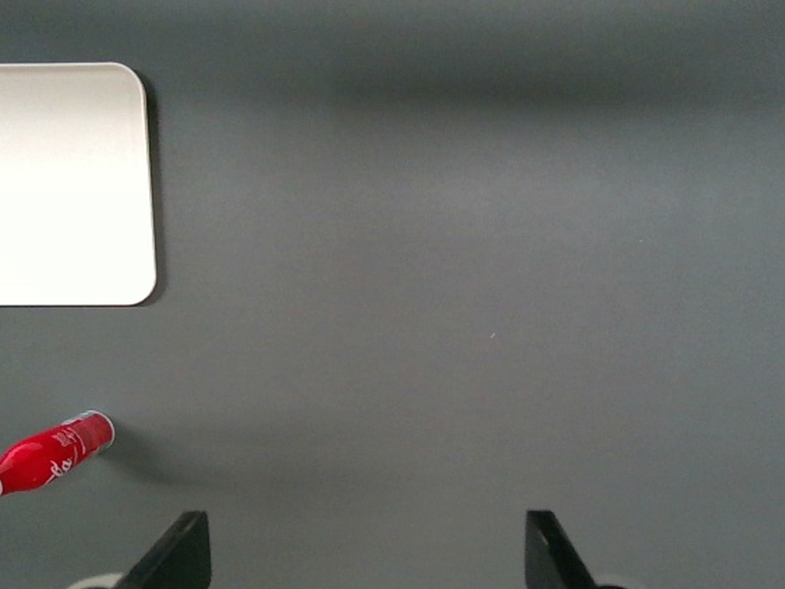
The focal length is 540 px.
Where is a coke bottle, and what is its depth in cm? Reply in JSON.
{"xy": [34, 462], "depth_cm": 52.9}
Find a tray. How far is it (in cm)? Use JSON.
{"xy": [41, 183], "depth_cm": 61.3}
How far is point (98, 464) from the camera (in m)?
0.661
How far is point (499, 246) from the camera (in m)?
0.612
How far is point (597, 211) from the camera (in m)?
0.603
